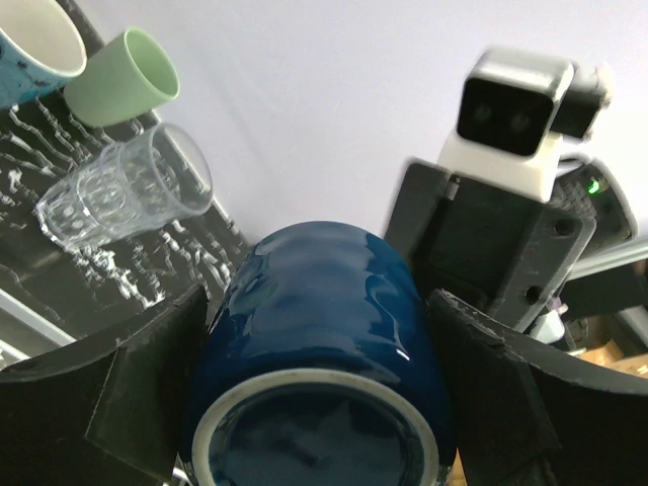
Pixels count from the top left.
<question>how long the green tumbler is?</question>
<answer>12cm.</answer>
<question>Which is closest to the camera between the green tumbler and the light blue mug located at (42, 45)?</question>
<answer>The light blue mug.</answer>
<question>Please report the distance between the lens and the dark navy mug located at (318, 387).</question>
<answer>10cm.</answer>
